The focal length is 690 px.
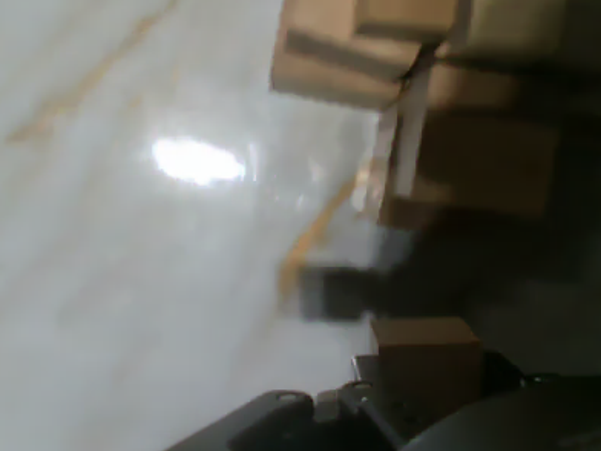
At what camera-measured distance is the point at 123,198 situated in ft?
1.176

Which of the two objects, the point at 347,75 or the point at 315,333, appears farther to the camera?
the point at 315,333

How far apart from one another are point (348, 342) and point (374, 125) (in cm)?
11.6

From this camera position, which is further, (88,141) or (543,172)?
(88,141)

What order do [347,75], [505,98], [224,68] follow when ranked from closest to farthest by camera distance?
[505,98], [347,75], [224,68]

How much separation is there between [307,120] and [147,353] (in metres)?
0.148

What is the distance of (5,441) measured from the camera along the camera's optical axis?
36.9 centimetres

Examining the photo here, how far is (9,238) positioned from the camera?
1.177 ft

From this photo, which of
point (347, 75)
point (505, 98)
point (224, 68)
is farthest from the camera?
point (224, 68)

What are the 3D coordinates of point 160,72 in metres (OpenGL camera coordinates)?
(-0.071, 0.078, -0.353)

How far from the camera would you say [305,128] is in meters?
0.358

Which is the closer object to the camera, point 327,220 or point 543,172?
point 543,172

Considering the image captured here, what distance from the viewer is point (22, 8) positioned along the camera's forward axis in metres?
0.347

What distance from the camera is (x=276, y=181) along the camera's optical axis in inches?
14.18

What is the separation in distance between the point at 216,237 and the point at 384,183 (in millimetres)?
99

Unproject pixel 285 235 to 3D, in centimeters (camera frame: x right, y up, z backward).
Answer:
(-0.8, -0.5, -36.3)

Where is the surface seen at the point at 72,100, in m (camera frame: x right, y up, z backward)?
(-0.115, 0.063, -0.353)

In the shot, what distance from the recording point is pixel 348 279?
36.6cm

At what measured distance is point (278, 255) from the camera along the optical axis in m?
0.364

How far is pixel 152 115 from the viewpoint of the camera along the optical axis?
355 millimetres

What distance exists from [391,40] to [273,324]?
17.6cm

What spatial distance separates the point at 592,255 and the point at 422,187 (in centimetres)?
16.2

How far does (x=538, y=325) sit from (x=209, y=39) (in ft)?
0.754
